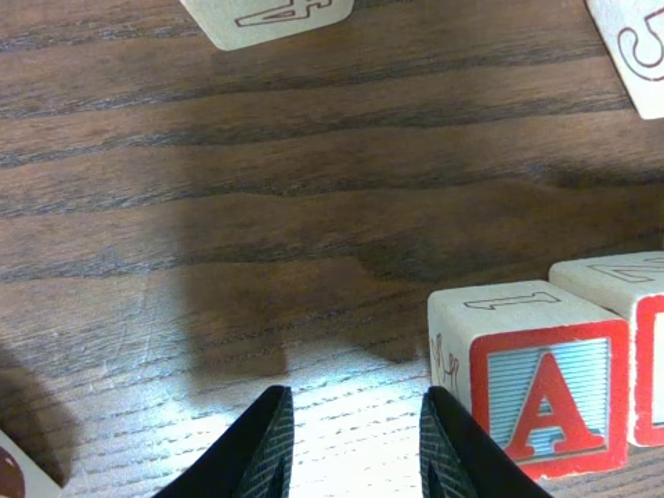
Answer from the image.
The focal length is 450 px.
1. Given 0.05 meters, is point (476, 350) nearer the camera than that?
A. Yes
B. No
B
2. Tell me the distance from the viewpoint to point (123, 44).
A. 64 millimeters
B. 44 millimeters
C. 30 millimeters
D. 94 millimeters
D
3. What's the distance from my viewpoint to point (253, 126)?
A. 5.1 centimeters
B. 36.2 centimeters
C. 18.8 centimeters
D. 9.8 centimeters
D
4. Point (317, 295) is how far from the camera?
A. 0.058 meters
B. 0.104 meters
B
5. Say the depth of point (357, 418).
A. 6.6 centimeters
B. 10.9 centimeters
B
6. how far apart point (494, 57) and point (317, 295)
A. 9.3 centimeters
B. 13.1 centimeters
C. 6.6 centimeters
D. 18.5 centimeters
C
